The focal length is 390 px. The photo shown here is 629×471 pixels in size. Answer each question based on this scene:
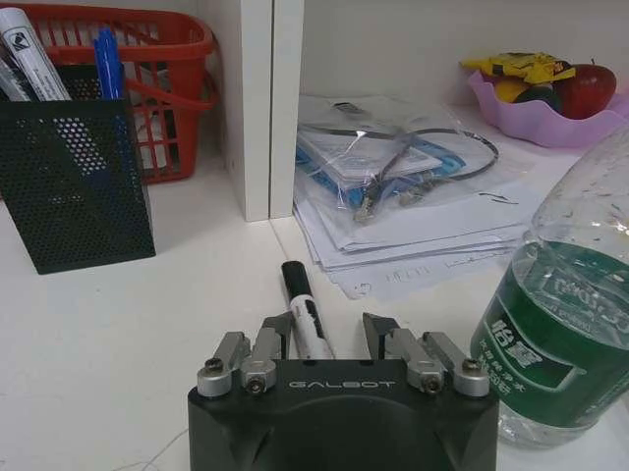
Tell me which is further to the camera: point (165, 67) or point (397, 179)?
point (397, 179)

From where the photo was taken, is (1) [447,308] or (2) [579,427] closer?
(2) [579,427]

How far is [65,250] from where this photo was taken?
0.240m

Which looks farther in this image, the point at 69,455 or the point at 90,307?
the point at 90,307

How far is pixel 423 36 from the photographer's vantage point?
0.518 metres

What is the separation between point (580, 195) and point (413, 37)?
0.482 m

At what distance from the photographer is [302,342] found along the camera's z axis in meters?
0.213

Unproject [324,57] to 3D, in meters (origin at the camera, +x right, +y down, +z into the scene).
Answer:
(0.019, -0.232, 0.490)

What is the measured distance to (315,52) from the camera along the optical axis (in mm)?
483

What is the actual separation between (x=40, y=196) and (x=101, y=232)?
0.127 feet

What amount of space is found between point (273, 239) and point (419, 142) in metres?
0.190

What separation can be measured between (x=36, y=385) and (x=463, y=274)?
0.265 m

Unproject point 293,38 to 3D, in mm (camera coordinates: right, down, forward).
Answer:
(-10, -123, 235)

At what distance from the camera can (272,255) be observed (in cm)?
27.9

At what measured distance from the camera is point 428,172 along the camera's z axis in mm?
345

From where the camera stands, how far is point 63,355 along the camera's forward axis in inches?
7.93

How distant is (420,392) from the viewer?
0.395 feet
